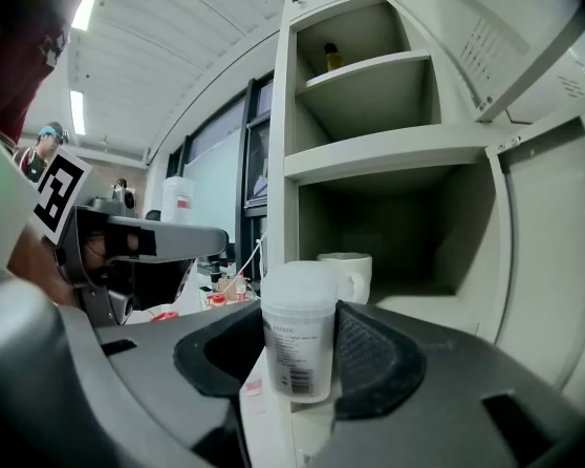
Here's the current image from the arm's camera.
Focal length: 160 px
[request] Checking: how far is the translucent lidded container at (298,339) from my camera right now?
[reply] 8.2 cm
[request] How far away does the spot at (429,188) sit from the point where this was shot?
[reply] 31.8 cm
